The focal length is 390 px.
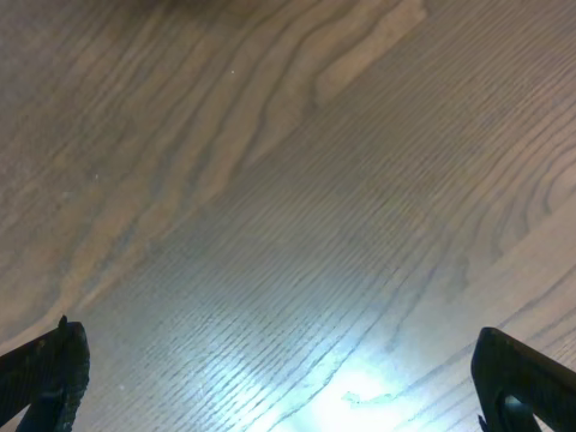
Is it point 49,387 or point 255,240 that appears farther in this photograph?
point 255,240

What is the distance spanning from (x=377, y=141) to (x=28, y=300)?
27.0cm

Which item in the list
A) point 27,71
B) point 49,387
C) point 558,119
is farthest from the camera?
point 558,119

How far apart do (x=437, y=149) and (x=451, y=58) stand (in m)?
0.066

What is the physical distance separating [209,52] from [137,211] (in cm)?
12.0

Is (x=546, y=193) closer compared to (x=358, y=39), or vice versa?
(x=358, y=39)

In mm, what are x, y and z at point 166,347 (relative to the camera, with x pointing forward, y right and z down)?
(279, -88, 95)

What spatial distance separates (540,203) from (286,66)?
21.9 cm

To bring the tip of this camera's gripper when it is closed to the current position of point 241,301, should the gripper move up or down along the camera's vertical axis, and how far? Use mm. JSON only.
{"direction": "down", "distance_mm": 28}

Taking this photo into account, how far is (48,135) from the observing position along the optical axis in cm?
25.6

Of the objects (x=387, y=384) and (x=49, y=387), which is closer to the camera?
(x=49, y=387)

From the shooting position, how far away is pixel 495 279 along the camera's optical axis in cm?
30.3

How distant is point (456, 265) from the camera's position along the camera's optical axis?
11.73 inches

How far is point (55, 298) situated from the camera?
0.267 meters

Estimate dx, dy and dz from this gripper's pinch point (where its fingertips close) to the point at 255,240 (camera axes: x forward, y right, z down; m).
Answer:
(0.183, -0.021, -0.017)

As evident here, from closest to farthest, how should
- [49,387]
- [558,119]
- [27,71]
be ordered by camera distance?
[49,387]
[27,71]
[558,119]

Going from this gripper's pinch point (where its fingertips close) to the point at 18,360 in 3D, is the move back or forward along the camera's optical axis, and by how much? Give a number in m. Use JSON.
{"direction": "back", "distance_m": 0.023}

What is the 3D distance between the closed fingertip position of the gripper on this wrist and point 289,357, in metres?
0.208

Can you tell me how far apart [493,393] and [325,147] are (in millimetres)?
211

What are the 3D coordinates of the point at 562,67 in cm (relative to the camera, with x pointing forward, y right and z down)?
(29.1, 20.4, -11.0)

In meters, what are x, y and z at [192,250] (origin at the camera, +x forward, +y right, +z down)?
(0.274, -0.068, 0.024)

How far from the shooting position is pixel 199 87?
26.3cm

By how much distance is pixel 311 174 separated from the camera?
10.94 inches

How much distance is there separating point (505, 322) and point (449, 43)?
21.6cm

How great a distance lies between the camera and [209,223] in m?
0.274

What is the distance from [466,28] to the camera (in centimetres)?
27.9

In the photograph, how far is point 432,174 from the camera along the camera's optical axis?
0.945 feet
